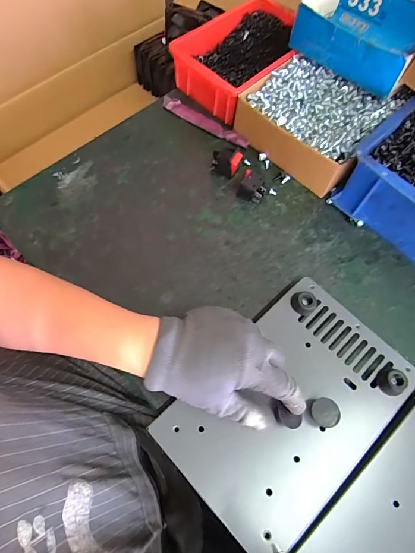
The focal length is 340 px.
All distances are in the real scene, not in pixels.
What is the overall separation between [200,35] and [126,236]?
1.031 feet

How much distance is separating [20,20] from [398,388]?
0.79 metres

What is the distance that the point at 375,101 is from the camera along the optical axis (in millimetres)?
442

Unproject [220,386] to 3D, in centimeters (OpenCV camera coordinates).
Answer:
(1.0, 8.8, 26.6)

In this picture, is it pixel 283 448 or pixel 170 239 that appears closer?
pixel 283 448

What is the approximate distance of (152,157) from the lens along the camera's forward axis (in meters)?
0.46

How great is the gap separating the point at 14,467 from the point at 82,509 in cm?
8.7

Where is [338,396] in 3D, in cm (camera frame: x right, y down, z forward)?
(12.4, 11.5, 32.6)

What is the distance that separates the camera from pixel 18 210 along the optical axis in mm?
404

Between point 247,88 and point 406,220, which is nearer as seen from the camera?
point 406,220

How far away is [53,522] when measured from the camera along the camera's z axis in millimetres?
247

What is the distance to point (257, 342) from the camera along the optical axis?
277 mm

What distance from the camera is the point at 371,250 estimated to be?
41.8 cm

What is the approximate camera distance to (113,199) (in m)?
0.42

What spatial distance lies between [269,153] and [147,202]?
175 mm

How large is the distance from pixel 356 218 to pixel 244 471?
315mm

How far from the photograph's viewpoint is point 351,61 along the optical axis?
1.423ft

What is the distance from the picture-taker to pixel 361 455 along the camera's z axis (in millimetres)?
303

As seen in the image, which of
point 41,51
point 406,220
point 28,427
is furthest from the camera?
point 41,51

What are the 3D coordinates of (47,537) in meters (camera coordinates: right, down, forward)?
(-0.119, 0.194, 0.237)

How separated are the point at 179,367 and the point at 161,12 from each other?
842mm

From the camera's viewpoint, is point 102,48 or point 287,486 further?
point 102,48

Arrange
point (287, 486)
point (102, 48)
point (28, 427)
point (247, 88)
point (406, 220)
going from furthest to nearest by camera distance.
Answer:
point (102, 48) > point (247, 88) > point (406, 220) > point (287, 486) > point (28, 427)
